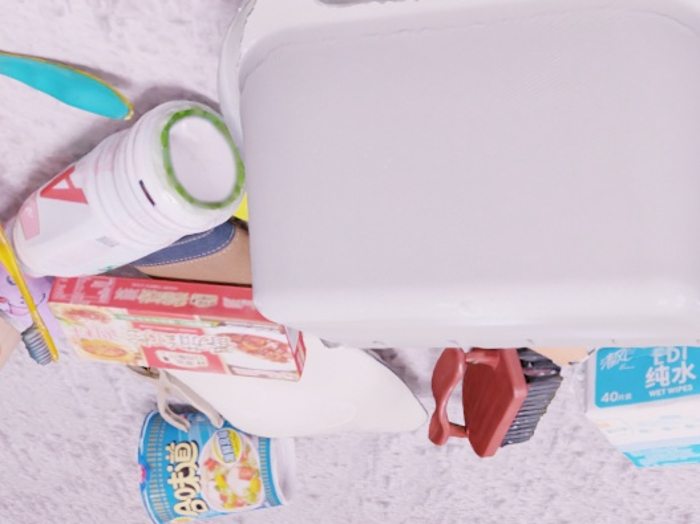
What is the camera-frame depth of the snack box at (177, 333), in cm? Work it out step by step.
Edges: (51, 311), (300, 333)
Actual size across the view ≈ 15.7 cm
Size in the image = sqrt((300 - 51)^2 + (333 - 311)^2) = 250 px
Focal length ≈ 1220 px
Depth = focal length * actual size / size in the image = 1220 * 15.7 / 250 = 76.6 cm
